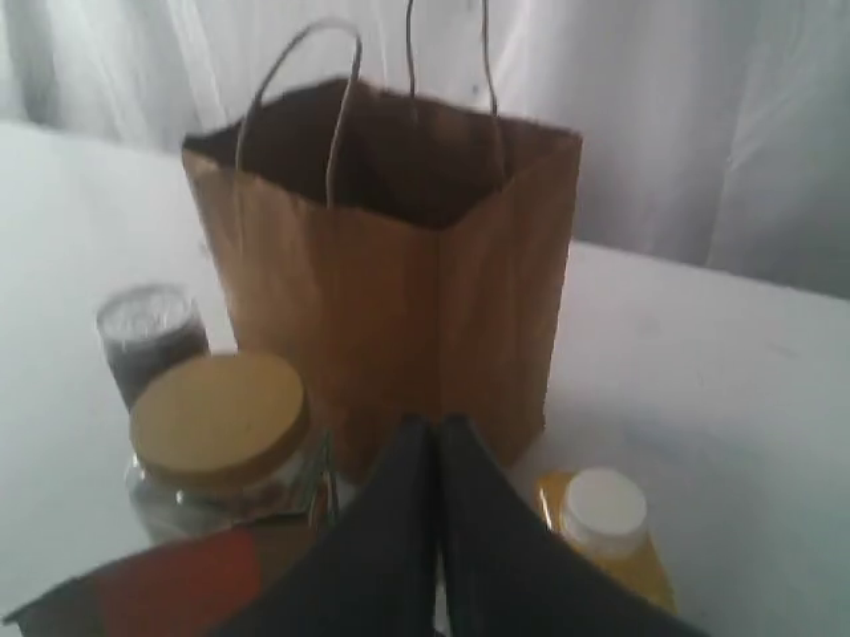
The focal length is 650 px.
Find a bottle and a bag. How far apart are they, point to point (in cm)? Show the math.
Bottle: pixel (594, 507), depth ≈ 30.7 cm
Bag: pixel (388, 228), depth ≈ 32.2 cm
Offset in the image plane ≈ 16.4 cm
Depth offset = 32.2 - 30.7 = 1.5 cm
Distance = sqrt(offset in the image plane^2 + depth offset^2) = sqrt(16.4^2 + 1.5^2) = 16.5 cm
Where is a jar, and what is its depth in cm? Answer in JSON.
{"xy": [152, 331], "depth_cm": 47.3}
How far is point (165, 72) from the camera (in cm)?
112.4
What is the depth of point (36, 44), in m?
1.284
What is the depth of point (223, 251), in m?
0.417
